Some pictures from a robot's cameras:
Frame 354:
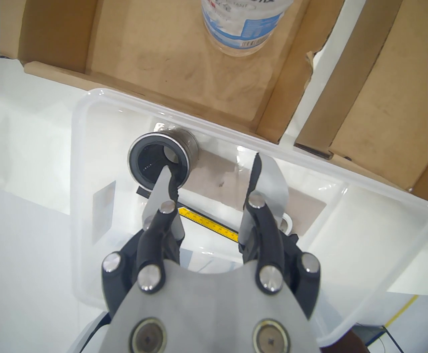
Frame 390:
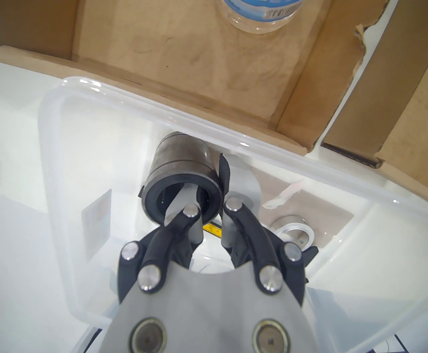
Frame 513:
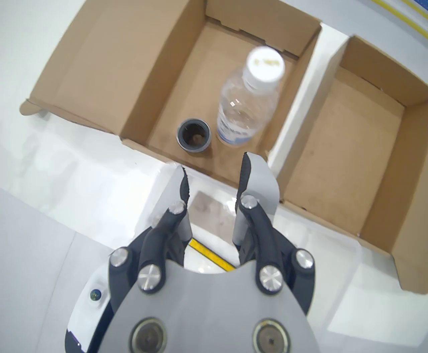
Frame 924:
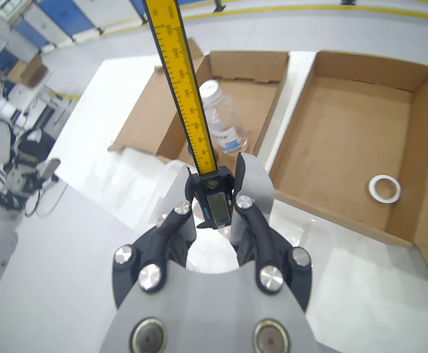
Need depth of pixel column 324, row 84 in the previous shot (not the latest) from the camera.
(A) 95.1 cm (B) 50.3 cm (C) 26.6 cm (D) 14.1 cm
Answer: (C)
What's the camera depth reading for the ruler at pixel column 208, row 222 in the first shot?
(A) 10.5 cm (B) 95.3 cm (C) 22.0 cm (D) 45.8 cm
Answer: (C)
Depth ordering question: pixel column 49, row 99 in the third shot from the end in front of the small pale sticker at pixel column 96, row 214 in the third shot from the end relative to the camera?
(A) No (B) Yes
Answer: (B)
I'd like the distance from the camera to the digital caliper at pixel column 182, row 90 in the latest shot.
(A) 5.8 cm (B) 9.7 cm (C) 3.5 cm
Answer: (B)
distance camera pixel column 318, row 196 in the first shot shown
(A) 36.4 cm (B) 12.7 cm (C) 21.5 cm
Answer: (C)
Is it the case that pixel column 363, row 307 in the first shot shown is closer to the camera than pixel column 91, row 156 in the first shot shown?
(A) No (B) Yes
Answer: (A)
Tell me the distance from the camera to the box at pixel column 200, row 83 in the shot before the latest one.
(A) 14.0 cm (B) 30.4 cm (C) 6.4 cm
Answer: (B)
